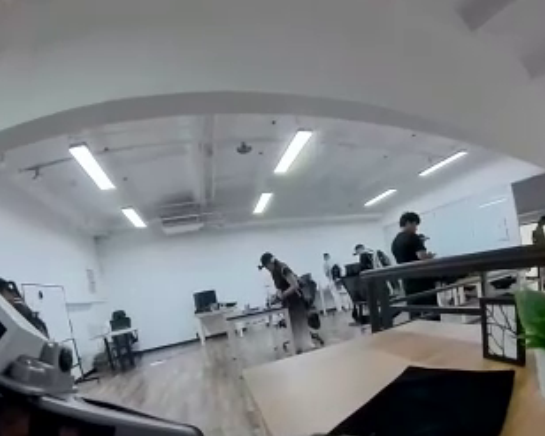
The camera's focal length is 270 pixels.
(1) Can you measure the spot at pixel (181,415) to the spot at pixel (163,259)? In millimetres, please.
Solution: 4321 mm or so.
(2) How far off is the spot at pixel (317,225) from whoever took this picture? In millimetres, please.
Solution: Maybe 6308 mm.
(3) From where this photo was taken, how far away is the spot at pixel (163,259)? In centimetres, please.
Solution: 600.0 cm, roughly.
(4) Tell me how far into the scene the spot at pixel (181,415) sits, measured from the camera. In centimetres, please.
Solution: It's roughly 205.6 cm from the lens.
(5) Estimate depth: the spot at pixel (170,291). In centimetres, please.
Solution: That's 583.8 cm.
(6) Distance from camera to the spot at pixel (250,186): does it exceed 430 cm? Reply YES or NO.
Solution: YES
